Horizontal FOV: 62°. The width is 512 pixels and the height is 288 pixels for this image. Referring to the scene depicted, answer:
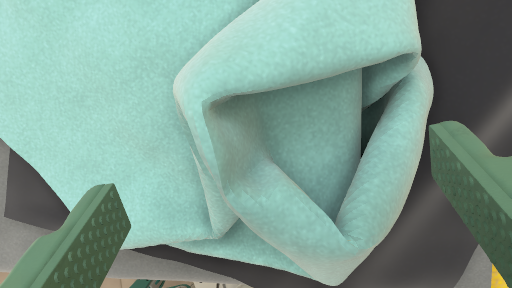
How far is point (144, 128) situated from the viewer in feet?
0.834

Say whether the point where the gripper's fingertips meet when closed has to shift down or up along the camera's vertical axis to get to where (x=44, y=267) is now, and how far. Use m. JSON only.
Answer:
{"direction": "down", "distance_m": 0.021}

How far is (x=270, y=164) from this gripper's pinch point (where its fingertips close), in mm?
30

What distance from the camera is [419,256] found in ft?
0.966

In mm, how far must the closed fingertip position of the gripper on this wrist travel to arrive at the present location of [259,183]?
19

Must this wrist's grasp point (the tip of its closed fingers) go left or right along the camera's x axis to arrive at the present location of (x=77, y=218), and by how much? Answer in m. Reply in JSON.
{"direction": "left", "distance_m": 0.061}

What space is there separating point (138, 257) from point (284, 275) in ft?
0.345

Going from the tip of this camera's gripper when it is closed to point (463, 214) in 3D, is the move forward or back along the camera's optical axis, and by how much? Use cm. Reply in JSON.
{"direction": "back", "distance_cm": 3.1}

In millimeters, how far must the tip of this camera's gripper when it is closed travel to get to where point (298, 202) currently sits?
19

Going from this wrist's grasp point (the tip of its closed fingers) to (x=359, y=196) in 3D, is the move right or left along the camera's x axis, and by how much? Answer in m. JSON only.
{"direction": "right", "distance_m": 0.038}

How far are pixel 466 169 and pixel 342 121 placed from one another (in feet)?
0.312

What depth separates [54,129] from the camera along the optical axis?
0.868 feet

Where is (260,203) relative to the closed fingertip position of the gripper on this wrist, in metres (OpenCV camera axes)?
(-0.003, 0.010, 0.009)

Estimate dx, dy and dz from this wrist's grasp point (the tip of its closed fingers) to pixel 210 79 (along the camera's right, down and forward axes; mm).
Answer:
(-21, -36, 2)

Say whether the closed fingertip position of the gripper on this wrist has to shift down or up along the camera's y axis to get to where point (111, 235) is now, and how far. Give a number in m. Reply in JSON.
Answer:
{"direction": "down", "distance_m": 0.019}

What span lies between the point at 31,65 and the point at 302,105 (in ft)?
0.534

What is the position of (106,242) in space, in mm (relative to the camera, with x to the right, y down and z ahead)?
(-49, 32, 141)

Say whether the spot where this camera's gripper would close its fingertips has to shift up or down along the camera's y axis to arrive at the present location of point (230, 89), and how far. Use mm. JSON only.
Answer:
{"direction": "up", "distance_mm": 32}

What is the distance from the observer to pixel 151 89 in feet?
0.800

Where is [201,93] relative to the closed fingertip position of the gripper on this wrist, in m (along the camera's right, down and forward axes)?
(-0.024, -0.031, 0.000)
